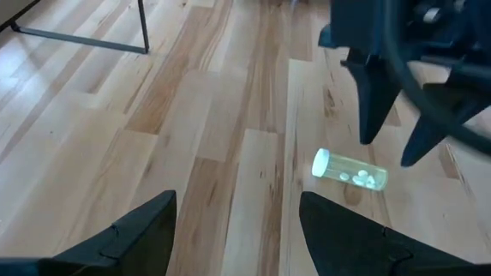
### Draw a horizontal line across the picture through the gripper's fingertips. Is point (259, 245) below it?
yes

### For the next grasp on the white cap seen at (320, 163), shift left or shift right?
right

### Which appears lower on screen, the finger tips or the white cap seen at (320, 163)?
the finger tips

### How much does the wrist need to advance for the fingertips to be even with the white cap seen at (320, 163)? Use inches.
5.7

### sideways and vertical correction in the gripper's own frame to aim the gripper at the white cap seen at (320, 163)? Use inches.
3.3 to the right / 1.5 down

